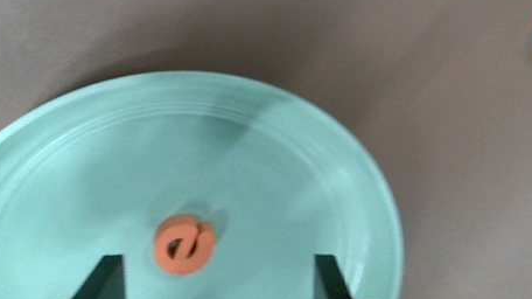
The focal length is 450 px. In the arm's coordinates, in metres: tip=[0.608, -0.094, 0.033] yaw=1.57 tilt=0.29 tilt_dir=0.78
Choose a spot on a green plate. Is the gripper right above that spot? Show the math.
Green plate: at (76, 185)
Spot straight below the gripper: (208, 229)
Error right in the picture ~ -0.052 m
Error up in the picture ~ 0.025 m
Picture right, in the arm's axes = (cos(yaw), sin(yaw)) = (cos(1.57), sin(1.57)) = (0.001, 1.000)
Picture up, in the arm's axes = (-sin(yaw), cos(yaw)) = (-1.000, 0.001)
Move = error right * picture right + error up * picture up = -0.052 * (0.001, 1.000) + 0.025 * (-1.000, 0.001) = (-0.025, -0.052) m
Target = tip + move = (0.608, -0.094) + (-0.025, -0.052) = (0.583, -0.146) m
Distance to move = sqrt((-0.025)**2 + (-0.052)**2) = 0.058 m
Lined up (within 0.02 m)? 0.058 >= 0.02, so no
